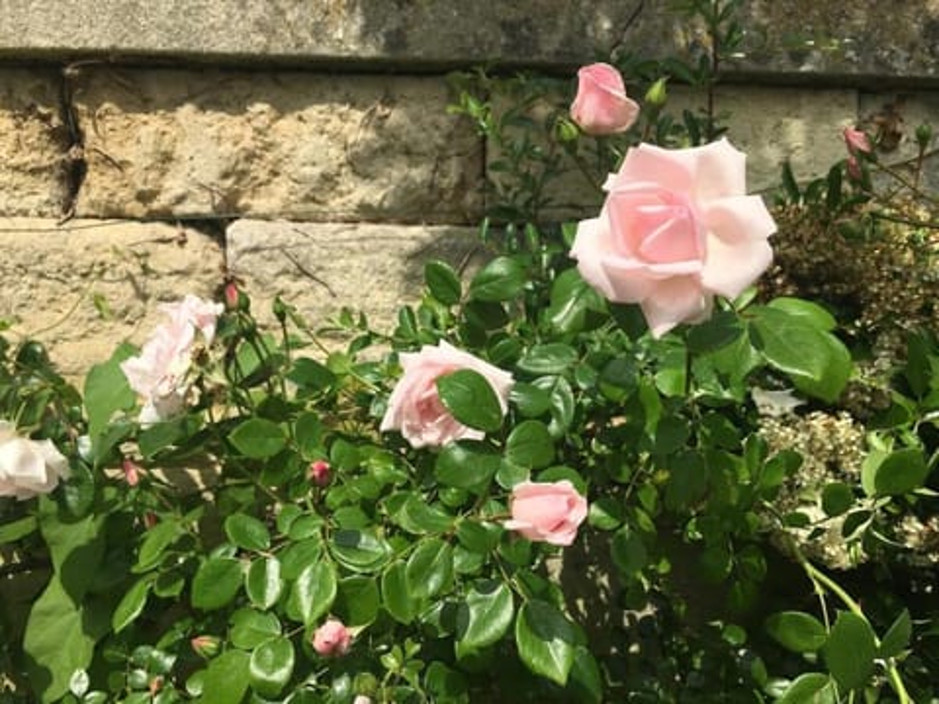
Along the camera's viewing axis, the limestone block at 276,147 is 119.8 cm out.
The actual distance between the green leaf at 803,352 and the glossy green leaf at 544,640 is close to 21.7 cm.
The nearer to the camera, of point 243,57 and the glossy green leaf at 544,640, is the glossy green leaf at 544,640.
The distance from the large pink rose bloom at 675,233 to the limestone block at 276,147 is 54.3 cm.
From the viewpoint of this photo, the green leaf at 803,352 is 77.9 cm away.
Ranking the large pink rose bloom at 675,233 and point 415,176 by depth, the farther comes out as point 415,176.
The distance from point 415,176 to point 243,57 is 16.4 cm.
